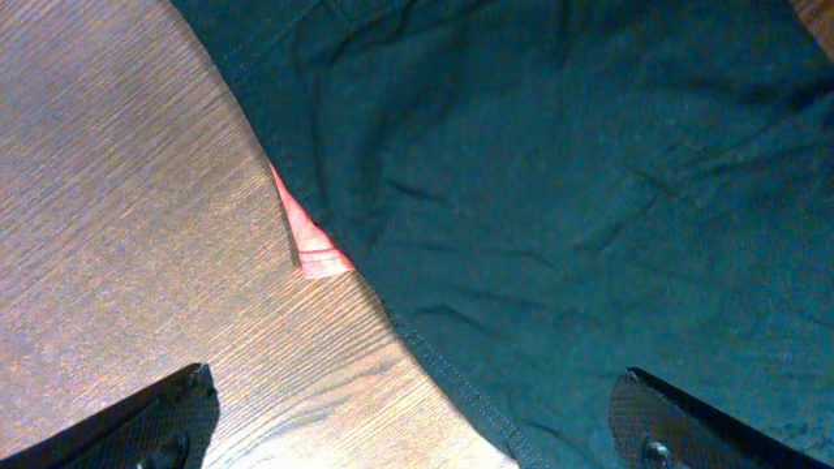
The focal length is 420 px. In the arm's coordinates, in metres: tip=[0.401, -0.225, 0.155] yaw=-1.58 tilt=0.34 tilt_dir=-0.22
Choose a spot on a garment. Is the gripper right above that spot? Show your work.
Garment: pixel (554, 162)
Where the gripper would land: (394, 269)
Gap right in the picture ≈ 0.088 m
Gap up in the picture ≈ 0.061 m
Picture right, in the arm's axes = (cos(yaw), sin(yaw)) = (cos(-1.58), sin(-1.58)) = (-0.009, -1.000)
Picture up, in the arm's axes = (-sin(yaw), cos(yaw)) = (1.000, -0.009)
Move = gap right * picture right + gap up * picture up = 0.088 * (-0.009, -1.000) + 0.061 * (1.000, -0.009) = (0.060, -0.089) m
Goal = tip + move = (0.401, -0.225) + (0.060, -0.089) = (0.461, -0.314) m
Length of the move = sqrt(0.060^2 + (-0.089)^2) = 0.107 m
Lined up (within 0.02 m)? 0.107 >= 0.02, so no
